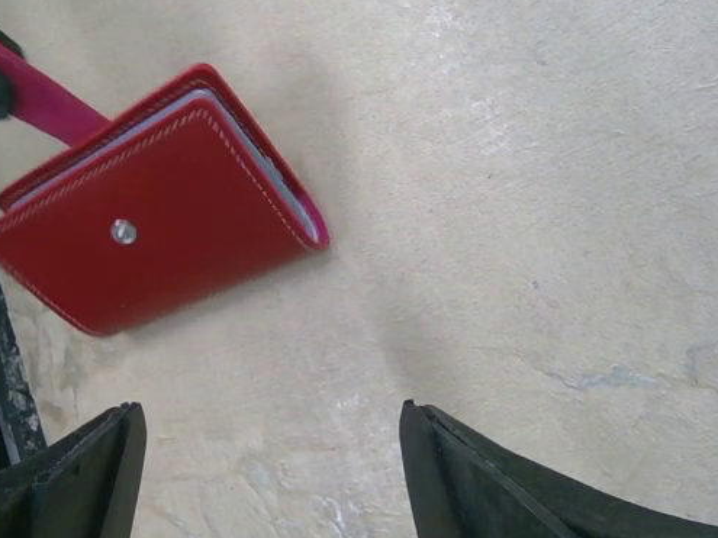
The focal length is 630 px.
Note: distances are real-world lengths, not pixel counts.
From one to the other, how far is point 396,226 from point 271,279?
5.2 centimetres

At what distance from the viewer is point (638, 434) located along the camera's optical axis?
7.74 inches

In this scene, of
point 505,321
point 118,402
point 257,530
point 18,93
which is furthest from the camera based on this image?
point 118,402

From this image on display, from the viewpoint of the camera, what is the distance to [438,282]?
0.219 m

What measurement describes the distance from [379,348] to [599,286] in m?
0.073

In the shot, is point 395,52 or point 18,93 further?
point 395,52

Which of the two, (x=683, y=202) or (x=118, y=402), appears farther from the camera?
(x=118, y=402)

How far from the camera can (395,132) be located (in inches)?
8.92

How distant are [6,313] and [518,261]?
0.781 ft

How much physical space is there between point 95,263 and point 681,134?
18.9cm

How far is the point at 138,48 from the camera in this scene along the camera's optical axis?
0.268m

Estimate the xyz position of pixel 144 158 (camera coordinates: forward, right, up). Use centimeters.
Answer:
(18.5, -6.5, 3.3)

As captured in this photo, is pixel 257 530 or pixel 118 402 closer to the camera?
pixel 257 530

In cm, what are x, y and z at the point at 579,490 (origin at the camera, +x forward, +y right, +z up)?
(9.1, 3.0, -3.1)

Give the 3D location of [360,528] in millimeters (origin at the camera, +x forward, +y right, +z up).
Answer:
(224, 0, -92)

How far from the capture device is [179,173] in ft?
0.623

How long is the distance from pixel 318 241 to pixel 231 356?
0.061 m

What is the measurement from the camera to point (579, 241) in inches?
8.07

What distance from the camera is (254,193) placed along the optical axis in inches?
7.79

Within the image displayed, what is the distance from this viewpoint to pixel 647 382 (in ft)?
0.645

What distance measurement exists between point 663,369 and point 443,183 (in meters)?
0.088

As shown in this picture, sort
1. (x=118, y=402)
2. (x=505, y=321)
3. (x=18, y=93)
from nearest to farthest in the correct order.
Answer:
(x=18, y=93) < (x=505, y=321) < (x=118, y=402)

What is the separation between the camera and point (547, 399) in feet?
0.674
